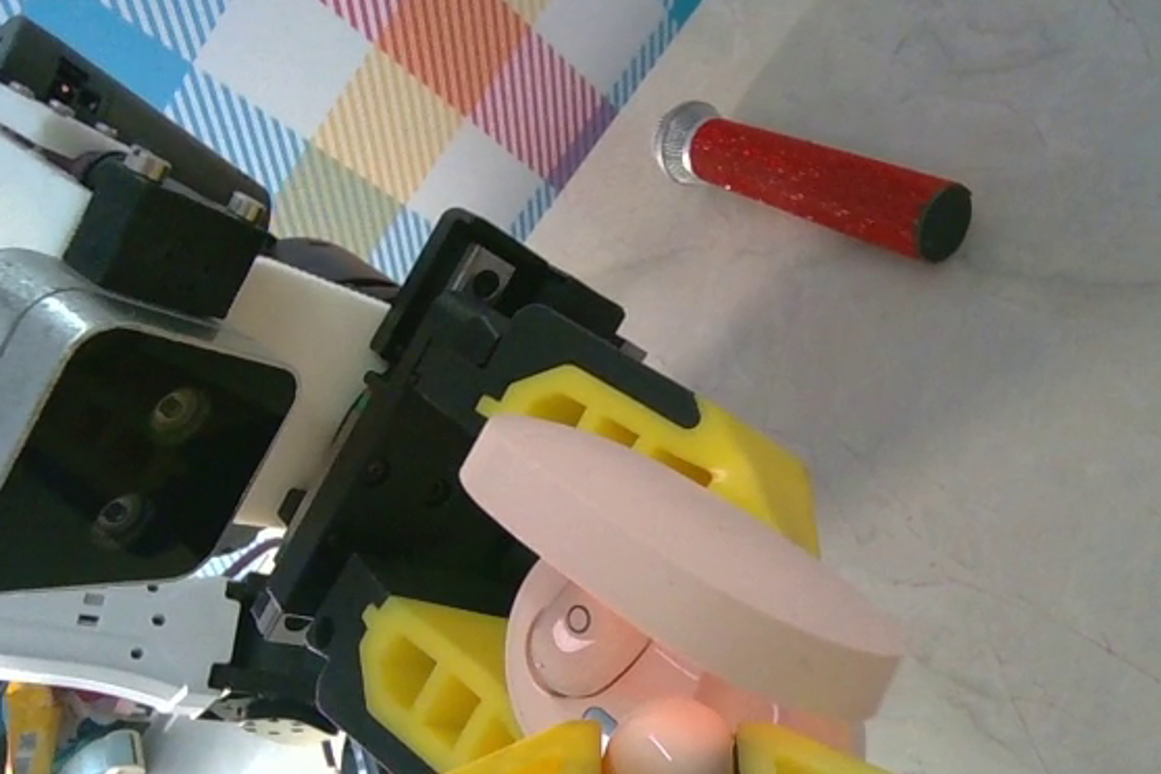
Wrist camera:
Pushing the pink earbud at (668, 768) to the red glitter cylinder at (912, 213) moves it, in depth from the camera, farther
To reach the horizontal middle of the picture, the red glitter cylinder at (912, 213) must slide left.
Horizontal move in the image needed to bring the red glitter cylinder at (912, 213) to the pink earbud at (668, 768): left.
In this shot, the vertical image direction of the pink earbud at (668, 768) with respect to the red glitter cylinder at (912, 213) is down.
